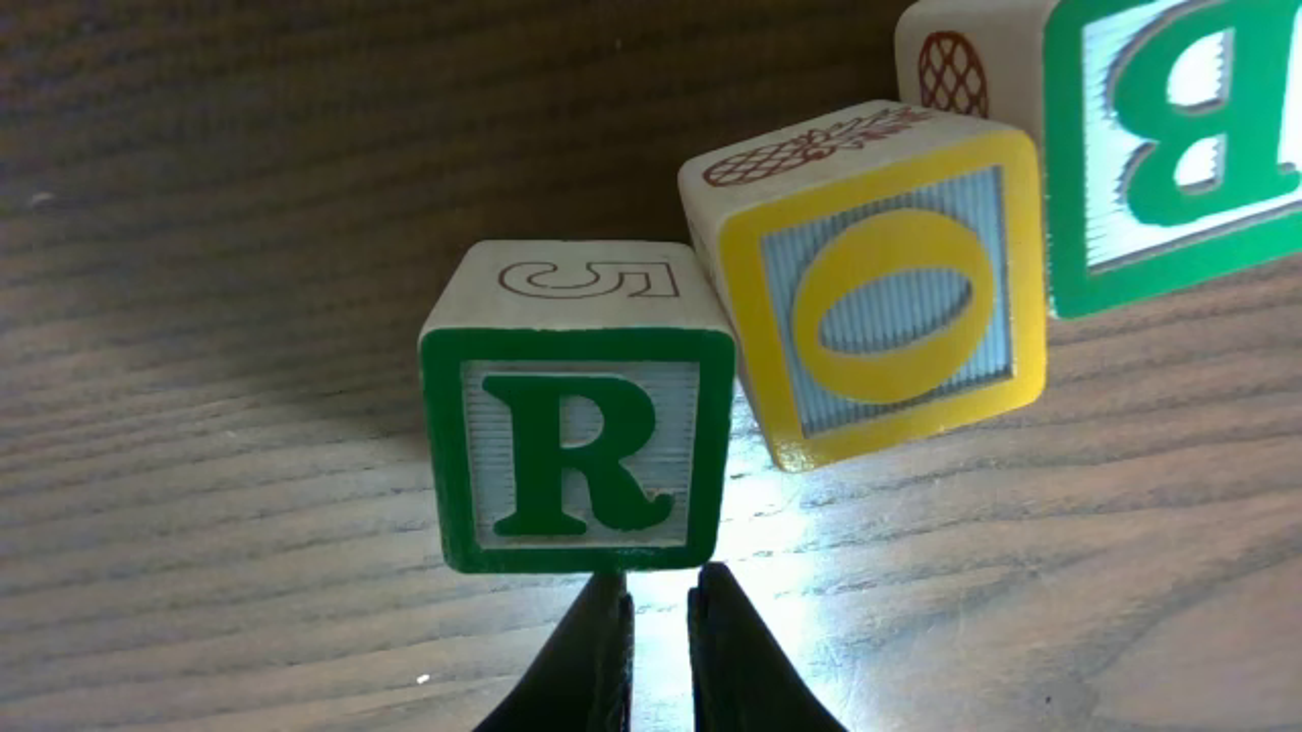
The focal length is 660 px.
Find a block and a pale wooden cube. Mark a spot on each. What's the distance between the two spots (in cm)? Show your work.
Block: pixel (576, 334), depth ≈ 6.0 cm
Pale wooden cube: pixel (1150, 84), depth ≈ 5.6 cm
Gap in the image plane ≈ 5.4 cm
Depth gap = 6.0 - 5.6 = 0.4 cm
Straight-line distance = sqrt(gap in the image plane^2 + depth gap^2) = sqrt(5.4^2 + 0.4^2) = 5.4 cm
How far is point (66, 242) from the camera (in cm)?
8.1
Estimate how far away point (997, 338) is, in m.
0.065
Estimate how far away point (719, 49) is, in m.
0.078
